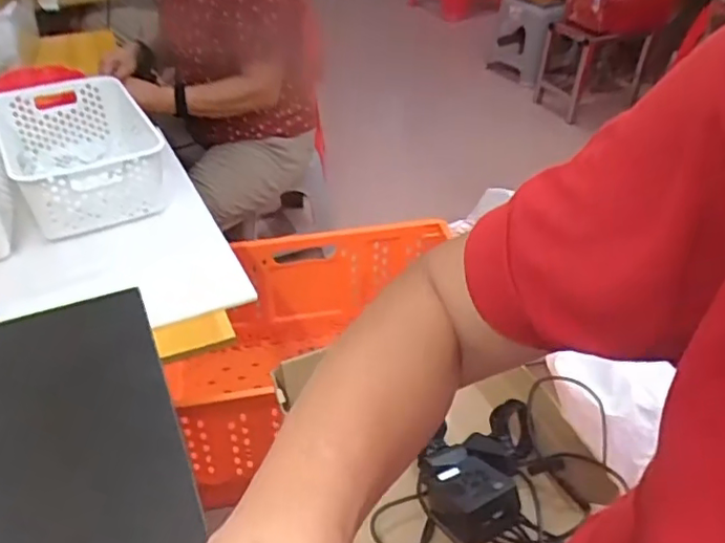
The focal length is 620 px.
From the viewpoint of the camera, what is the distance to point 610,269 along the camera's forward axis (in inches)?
9.75

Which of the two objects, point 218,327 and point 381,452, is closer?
point 381,452

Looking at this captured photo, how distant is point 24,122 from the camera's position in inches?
40.40

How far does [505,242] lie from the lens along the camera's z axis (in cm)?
28.8

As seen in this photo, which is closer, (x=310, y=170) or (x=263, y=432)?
(x=263, y=432)

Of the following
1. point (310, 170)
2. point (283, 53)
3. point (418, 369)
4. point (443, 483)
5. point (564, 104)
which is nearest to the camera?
point (418, 369)

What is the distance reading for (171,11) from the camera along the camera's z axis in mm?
1251

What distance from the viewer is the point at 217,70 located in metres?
1.342

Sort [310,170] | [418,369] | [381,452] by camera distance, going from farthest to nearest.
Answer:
[310,170], [418,369], [381,452]

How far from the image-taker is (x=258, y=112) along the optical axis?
1.347m

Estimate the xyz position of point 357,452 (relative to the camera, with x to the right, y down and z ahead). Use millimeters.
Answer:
(-2, 72, 248)

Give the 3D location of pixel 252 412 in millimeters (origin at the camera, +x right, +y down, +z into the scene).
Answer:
(-175, 224, 982)

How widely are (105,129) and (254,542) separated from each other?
1.044 meters

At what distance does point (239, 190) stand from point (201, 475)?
0.606 metres

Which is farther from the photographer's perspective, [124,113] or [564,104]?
[564,104]

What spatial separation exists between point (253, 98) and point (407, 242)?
44.5cm

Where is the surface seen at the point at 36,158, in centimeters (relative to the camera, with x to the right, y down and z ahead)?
(-55.8, -19.3, 103.9)

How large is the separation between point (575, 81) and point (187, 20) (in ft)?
5.417

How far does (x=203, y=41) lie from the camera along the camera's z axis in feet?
4.178

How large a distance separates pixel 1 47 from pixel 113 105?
1.398 ft

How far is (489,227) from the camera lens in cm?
30.0

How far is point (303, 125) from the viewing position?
4.565ft

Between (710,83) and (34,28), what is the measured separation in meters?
1.589
